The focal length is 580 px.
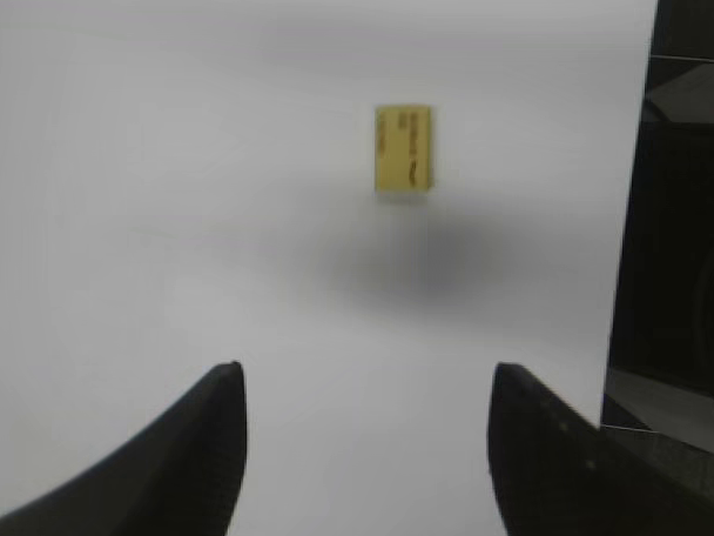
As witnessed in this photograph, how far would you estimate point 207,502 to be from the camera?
0.097m

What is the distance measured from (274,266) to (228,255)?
2.0 cm

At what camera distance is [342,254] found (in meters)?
0.236

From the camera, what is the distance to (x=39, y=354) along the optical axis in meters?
0.248

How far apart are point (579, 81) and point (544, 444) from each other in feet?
0.575

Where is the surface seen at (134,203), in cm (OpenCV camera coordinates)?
(-9.2, -2.7, 23.9)

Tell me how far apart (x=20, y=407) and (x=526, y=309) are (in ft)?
0.715

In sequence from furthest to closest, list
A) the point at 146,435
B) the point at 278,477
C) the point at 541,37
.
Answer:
the point at 278,477
the point at 541,37
the point at 146,435

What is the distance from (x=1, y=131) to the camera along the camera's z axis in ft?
0.786

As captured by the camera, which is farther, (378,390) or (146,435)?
(378,390)

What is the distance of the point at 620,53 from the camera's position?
0.726 feet

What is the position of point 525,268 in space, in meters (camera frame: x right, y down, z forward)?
(0.067, 0.000, 0.231)

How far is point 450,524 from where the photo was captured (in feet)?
0.803

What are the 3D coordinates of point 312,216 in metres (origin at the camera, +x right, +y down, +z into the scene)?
(-0.018, -0.021, 0.235)

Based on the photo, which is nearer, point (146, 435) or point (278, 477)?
point (146, 435)

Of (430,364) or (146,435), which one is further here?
(430,364)

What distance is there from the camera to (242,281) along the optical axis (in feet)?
0.786

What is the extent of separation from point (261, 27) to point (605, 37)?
13.3 centimetres

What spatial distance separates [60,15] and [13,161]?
6.3 cm

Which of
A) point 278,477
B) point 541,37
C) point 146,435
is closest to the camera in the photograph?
point 146,435

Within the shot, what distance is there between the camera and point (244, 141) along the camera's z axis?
0.766ft

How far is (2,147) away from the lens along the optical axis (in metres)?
0.240
